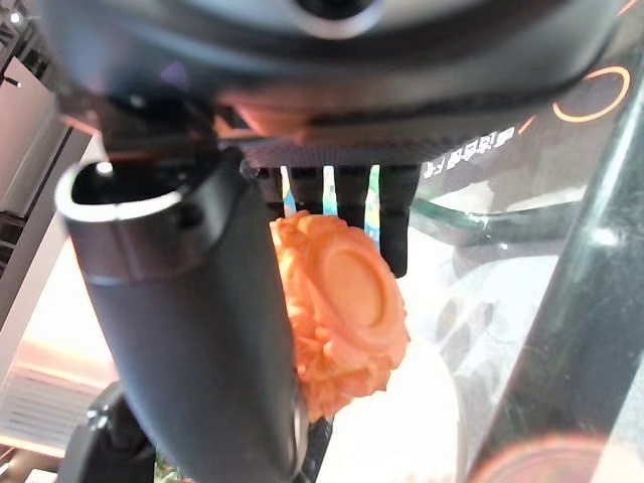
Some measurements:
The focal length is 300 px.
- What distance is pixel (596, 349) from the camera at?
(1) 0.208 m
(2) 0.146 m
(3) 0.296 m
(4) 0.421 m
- 2
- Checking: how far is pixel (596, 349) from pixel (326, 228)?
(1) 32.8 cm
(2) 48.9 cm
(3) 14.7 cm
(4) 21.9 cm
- 3
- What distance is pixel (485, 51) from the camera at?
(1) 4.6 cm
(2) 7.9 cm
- 1
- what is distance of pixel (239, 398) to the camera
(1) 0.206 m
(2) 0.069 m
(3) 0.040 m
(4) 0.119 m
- 2
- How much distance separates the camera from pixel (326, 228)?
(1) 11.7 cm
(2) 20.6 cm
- 1
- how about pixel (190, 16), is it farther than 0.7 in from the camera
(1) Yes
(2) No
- 1
